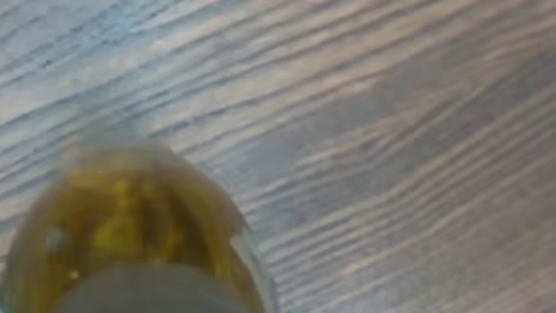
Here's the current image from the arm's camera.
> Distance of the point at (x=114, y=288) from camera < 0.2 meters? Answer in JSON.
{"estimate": true}
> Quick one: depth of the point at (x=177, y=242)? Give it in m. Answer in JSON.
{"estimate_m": 0.083}
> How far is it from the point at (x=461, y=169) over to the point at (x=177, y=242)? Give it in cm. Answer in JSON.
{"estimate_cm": 18.2}
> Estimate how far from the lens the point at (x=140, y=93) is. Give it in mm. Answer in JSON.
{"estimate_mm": 214}
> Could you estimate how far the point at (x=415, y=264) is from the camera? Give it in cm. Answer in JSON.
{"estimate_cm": 24.2}
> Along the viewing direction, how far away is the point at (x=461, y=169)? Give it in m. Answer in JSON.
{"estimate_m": 0.246}
